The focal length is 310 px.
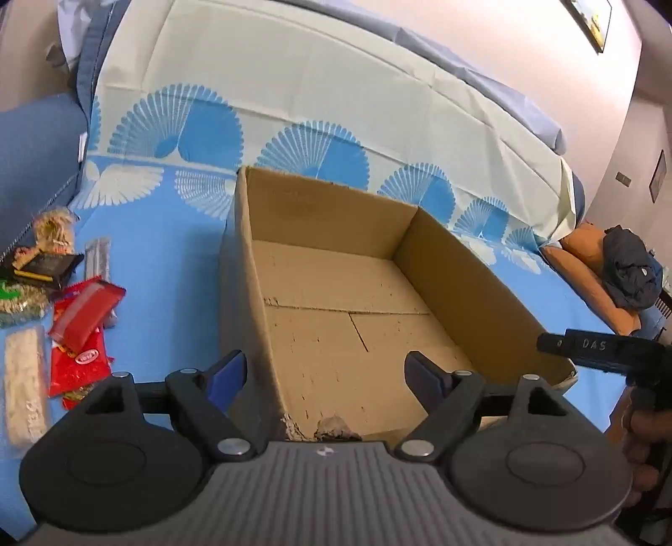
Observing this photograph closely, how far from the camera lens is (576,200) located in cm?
108.0

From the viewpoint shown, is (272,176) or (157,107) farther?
(157,107)

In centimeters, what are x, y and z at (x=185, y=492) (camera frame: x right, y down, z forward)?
(-2.6, 3.9, 4.3)

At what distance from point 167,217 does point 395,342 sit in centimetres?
38.3

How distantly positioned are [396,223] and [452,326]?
17.7 cm

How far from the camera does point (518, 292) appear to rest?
684mm

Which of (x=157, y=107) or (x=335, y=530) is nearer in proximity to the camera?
(x=335, y=530)

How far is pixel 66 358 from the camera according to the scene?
18.3 centimetres

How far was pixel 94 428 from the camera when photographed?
2.11 inches

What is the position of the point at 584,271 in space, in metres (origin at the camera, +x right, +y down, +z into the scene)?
(0.991, -0.030, 0.909)

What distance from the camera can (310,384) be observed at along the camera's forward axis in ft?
0.858

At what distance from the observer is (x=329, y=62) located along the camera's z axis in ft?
1.768

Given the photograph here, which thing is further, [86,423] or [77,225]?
[77,225]

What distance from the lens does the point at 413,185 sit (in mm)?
747

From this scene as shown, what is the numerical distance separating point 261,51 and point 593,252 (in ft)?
4.417

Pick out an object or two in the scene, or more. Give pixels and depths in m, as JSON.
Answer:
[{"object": "empty cardboard box", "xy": [348, 303], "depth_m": 0.376}, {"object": "blue bedspread", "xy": [167, 261], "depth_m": 0.359}]

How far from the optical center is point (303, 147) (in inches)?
23.78

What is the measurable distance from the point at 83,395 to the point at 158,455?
0.204 meters
